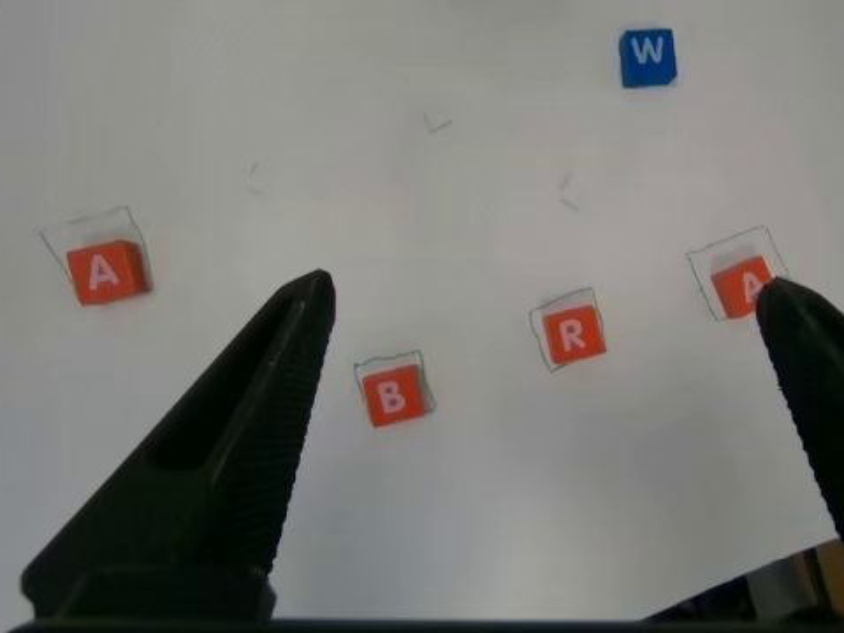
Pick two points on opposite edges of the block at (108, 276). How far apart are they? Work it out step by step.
True size: about 3.0 cm
Edge pixels: (101, 245), (114, 300)
Apparent size = sqrt((114 - 101)^2 + (300 - 245)^2) = 57 px
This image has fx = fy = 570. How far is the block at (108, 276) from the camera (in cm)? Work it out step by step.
Distance from the camera = focal length * true size / apparent size = 570 * 3.0 / 57 = 30.0 cm
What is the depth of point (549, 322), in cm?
33.3
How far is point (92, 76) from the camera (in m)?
0.320
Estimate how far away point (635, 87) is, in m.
0.354
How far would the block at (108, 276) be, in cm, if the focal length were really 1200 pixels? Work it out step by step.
Distance from the camera = focal length * true size / apparent size = 1200 * 3.0 / 57 = 63.2 cm
